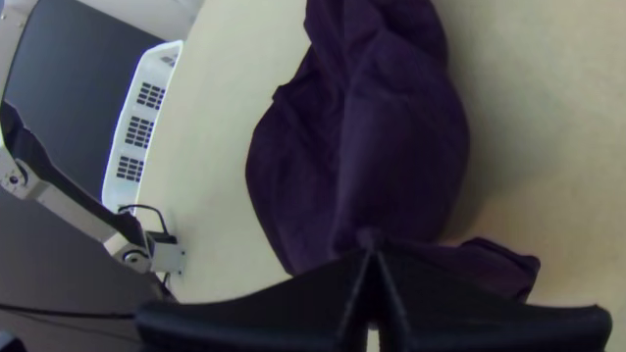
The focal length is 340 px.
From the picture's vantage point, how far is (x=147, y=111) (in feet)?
3.657

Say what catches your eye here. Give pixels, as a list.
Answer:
- shirt (394,130)

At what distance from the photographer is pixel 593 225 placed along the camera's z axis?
0.658 ft

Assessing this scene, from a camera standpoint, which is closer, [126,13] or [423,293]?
[423,293]

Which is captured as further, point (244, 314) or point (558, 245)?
point (558, 245)

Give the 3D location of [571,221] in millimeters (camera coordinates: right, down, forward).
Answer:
(208, 39, 214)

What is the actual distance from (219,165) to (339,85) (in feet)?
0.868

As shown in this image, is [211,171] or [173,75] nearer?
[211,171]

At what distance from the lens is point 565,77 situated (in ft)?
0.760

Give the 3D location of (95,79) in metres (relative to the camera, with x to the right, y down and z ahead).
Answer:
(-1.098, -0.451, 1.362)

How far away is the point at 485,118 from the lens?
0.919ft

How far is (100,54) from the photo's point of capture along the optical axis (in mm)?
1350

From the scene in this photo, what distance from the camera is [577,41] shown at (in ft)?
0.738

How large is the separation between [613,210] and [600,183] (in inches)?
1.01

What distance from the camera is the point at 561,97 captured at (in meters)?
0.233

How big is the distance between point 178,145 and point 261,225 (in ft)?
1.180

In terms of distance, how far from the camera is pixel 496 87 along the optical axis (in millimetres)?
276

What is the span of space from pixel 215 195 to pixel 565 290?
19.47 inches
